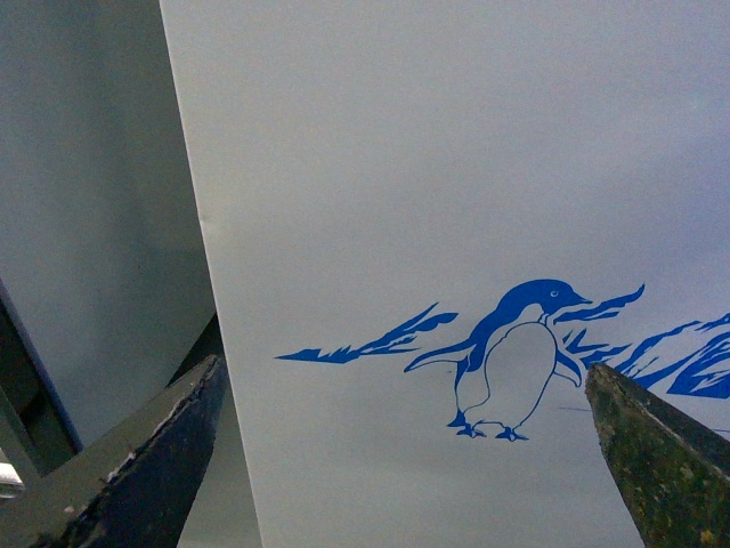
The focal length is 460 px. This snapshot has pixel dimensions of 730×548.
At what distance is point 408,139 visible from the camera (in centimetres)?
21.4

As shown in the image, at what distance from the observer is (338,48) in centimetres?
19.5

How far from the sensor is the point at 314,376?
301 millimetres

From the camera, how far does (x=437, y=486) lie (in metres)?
0.34

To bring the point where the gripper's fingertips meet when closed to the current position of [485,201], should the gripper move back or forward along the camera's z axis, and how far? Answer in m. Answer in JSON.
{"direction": "forward", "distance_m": 0.125}

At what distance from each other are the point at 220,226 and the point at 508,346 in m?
0.18

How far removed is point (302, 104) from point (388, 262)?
0.09 metres

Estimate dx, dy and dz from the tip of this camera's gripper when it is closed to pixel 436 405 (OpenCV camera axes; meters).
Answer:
(0.038, 0.061, 0.199)

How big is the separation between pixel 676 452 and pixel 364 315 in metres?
0.20

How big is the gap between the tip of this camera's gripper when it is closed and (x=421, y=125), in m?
0.14

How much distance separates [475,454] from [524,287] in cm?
13.8

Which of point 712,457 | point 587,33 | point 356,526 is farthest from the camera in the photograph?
point 356,526

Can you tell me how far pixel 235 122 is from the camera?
0.710 ft

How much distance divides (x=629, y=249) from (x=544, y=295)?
4.7 centimetres

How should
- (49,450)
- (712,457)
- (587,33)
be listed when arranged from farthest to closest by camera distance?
(49,450), (587,33), (712,457)

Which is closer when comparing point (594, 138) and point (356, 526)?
point (594, 138)

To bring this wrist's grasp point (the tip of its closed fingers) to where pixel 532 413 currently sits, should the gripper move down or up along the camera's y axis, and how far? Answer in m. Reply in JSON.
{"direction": "down", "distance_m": 0.065}

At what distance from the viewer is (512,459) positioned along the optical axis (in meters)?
0.32

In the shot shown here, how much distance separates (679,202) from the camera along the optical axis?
8.62 inches

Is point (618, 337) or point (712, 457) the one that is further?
point (618, 337)

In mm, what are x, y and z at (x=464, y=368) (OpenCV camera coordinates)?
(62, 54, 281)

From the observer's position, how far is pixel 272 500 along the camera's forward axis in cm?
38.3

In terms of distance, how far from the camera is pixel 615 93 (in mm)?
196

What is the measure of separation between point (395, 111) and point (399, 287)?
3.72 inches

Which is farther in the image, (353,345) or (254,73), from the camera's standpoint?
(353,345)

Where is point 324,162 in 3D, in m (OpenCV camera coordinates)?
(-0.020, -0.058, 0.224)

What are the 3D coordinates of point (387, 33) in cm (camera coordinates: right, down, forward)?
(1.0, -10.4, 19.1)
